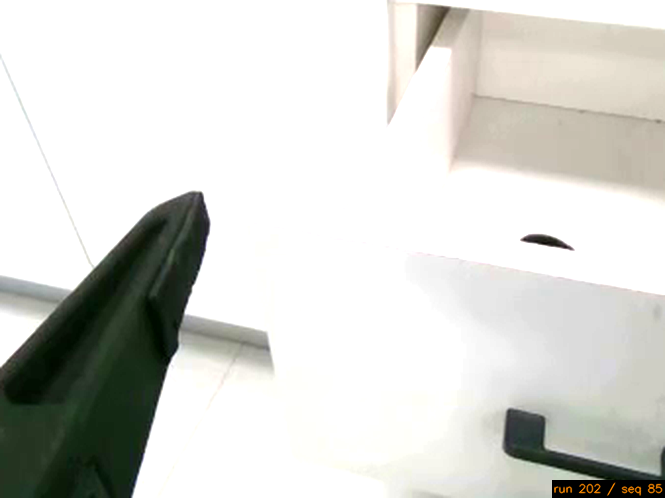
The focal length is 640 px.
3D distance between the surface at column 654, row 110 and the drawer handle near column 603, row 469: 18.5 inches
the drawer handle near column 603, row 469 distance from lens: 11.9 inches
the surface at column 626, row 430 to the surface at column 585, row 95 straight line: 17.8 inches
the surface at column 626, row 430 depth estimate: 11.8 inches
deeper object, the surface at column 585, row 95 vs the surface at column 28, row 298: the surface at column 28, row 298
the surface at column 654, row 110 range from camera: 25.2 inches
